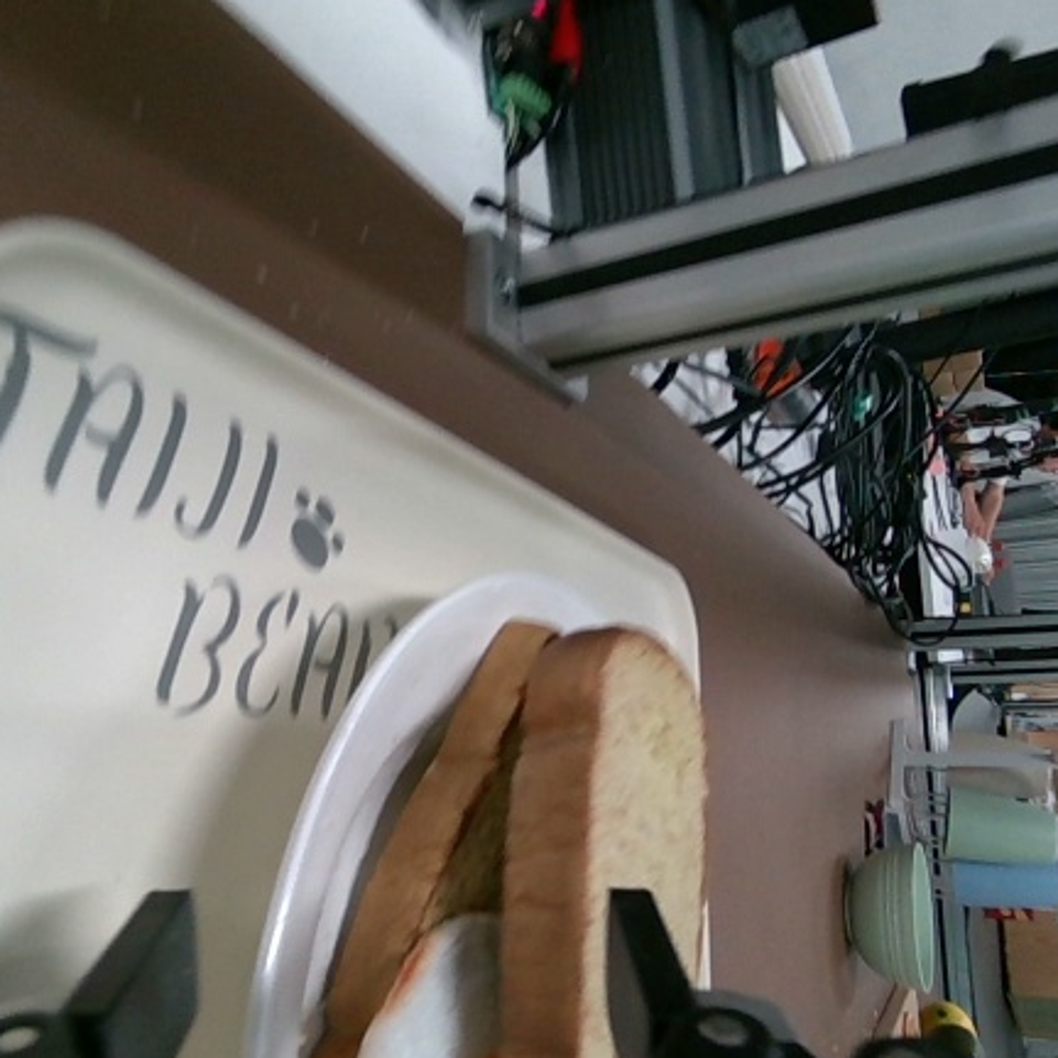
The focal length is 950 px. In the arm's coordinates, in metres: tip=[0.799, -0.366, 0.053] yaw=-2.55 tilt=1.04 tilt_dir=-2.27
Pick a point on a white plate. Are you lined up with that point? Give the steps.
White plate: pixel (429, 662)
Going straight down, the gripper lands at: (292, 914)
Offset right in the image ~ 0.048 m
Offset up in the image ~ 0.048 m
Image right, in the arm's axes = (cos(yaw), sin(yaw)) = (cos(-2.55), sin(-2.55)) = (-0.830, -0.558)
Image up, in the arm's axes = (-sin(yaw), cos(yaw)) = (0.558, -0.830)
Move = offset right * image right + offset up * image up = 0.048 * (-0.830, -0.558) + 0.048 * (0.558, -0.830) = (-0.013, -0.067) m
New position = tip + move = (0.799, -0.366) + (-0.013, -0.067) = (0.786, -0.433) m
Distance to move = sqrt((-0.013)**2 + (-0.067)**2) = 0.068 m
Lined up (within 0.02 m)? 0.068 >= 0.02, so no
